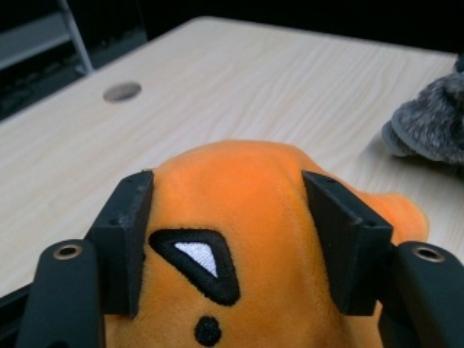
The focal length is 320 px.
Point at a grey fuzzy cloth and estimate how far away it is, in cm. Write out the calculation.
Location: (445, 126)
Endpoints: (443, 77), (443, 161)
Span in pixels = 161 - 77 = 84 px
Physical span ≈ 5.6 cm
Depth = focal length · physical span / span in pixels = 320 · 5.6 / 84 = 21.3 cm
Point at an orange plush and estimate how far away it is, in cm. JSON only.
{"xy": [235, 287], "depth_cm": 8.1}
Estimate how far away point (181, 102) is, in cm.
36.3
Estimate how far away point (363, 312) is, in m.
0.075
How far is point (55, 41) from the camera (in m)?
1.862
